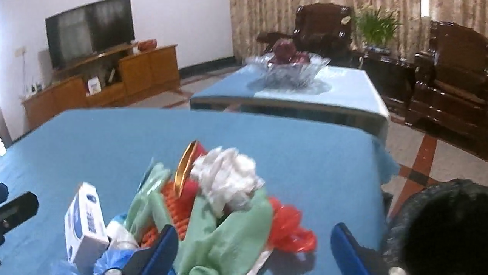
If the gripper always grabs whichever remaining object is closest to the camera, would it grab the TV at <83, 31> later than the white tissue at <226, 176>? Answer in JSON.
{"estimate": "yes"}
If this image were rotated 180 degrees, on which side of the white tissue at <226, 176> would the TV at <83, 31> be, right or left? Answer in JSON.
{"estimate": "right"}
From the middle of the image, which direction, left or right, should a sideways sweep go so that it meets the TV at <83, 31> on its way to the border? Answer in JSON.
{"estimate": "left"}
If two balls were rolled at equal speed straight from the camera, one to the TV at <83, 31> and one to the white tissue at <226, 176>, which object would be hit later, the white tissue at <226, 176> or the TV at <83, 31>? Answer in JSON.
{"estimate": "the TV"}
